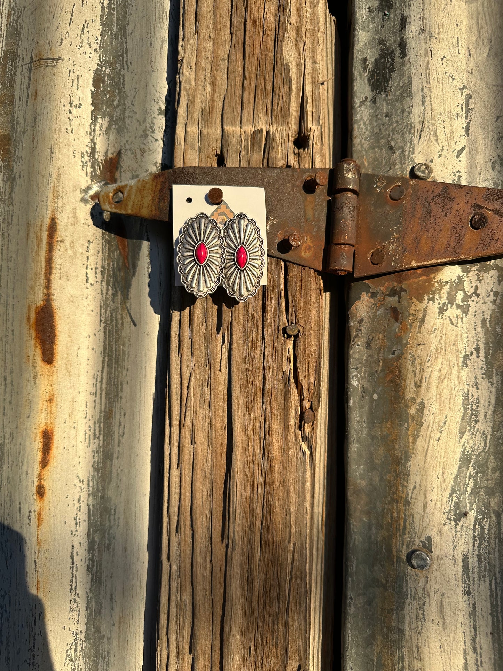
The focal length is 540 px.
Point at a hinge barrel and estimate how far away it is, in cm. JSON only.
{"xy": [343, 217], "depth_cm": 30.8}
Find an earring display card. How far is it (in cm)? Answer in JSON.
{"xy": [220, 213], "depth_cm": 31.6}
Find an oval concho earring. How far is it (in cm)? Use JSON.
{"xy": [242, 257], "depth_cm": 30.3}
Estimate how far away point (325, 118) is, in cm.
33.7
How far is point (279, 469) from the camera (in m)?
0.32
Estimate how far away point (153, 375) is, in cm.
33.6
